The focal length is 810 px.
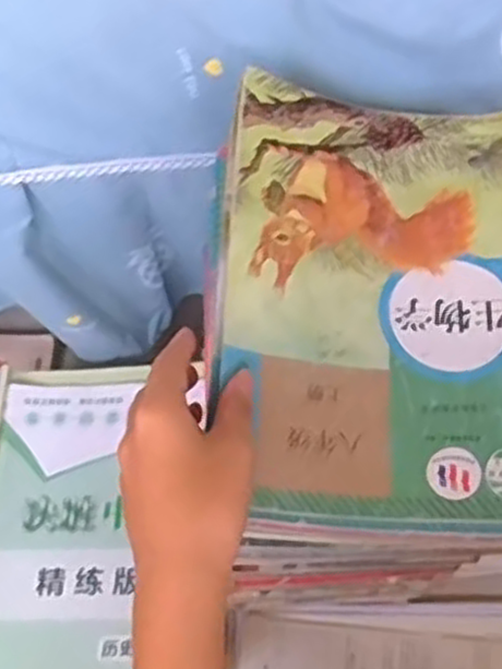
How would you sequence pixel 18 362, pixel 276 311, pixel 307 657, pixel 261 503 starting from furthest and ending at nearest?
pixel 18 362 > pixel 307 657 > pixel 276 311 > pixel 261 503

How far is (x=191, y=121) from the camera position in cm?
58.9

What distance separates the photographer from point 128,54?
21.37 inches

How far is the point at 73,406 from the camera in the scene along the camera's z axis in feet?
2.545

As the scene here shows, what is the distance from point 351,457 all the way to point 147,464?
0.385 ft

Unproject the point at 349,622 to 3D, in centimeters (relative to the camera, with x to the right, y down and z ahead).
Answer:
(9.5, 27.7, 74.6)

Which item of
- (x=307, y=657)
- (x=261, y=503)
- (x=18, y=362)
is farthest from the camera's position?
(x=18, y=362)

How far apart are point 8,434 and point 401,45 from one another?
0.483 metres

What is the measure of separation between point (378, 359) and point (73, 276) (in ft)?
1.190

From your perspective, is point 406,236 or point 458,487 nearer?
point 458,487

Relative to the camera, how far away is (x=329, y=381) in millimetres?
436

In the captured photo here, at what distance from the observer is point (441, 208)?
48.9cm

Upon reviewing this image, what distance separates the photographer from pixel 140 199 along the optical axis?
669 mm

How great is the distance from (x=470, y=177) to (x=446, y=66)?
94 millimetres

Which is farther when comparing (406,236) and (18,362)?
(18,362)

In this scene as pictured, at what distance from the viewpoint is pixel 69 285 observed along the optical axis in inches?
28.54

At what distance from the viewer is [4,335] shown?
3.151ft

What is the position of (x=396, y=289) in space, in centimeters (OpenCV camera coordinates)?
(8.5, -2.5, 46.6)

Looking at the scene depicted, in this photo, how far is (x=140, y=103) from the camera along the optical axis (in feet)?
1.884

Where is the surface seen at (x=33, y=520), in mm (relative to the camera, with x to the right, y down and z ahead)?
(-190, 166, 728)

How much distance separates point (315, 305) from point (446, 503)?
132 millimetres
